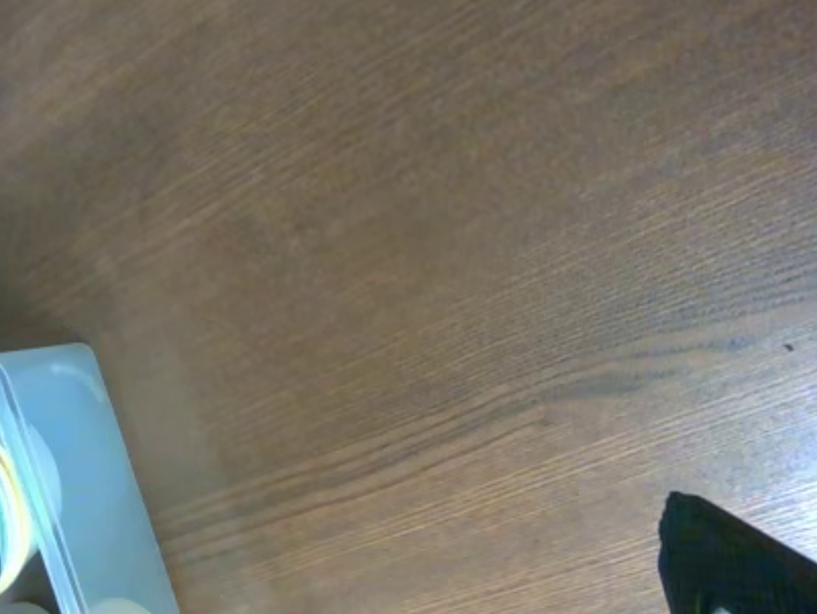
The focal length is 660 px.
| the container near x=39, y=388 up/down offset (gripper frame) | Down by 11.3 cm. |
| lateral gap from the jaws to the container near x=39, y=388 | Left by 14.1 cm. |
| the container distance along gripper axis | 21.4 cm. |
